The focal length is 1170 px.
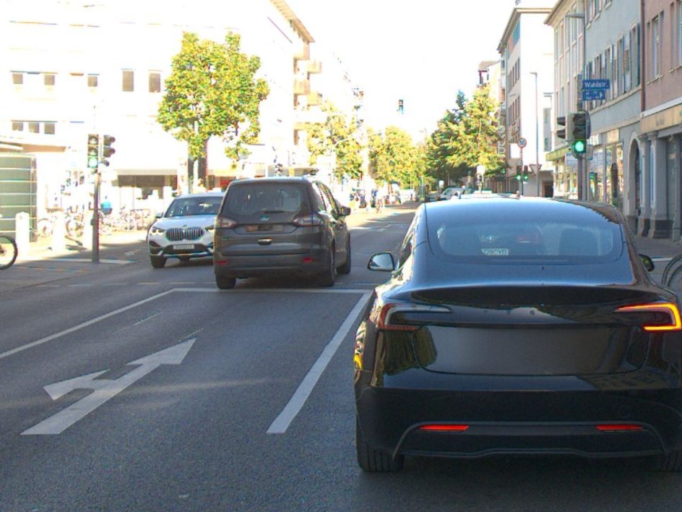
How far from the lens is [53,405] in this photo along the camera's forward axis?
875 centimetres

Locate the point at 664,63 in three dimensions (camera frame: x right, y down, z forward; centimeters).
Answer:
(993, -564, 3489)

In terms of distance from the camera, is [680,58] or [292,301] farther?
[680,58]

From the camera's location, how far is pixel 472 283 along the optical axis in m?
5.59

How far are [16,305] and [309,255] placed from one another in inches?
171

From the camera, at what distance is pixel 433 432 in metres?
5.37

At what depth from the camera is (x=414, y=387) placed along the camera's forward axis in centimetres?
561

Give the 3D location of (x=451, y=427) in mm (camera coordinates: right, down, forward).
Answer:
(515, 757, 5421)

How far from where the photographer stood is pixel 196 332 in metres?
13.1

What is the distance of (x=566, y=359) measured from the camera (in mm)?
5543

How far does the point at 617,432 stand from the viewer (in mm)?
5475

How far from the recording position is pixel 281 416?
8192 mm

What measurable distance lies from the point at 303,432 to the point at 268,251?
10372 millimetres

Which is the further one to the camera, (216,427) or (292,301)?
(292,301)

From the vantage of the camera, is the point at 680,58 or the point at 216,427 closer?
the point at 216,427

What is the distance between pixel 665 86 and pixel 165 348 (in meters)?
26.1

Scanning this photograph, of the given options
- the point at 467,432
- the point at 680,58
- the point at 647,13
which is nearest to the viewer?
the point at 467,432

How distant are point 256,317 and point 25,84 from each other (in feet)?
230

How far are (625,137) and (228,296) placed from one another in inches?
1097

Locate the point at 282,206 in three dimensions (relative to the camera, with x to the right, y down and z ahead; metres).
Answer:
(-0.87, -0.72, 17.95)

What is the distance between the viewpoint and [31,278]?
952 inches

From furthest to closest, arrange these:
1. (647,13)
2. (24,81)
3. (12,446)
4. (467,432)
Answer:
(24,81)
(647,13)
(12,446)
(467,432)

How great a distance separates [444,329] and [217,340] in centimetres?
695
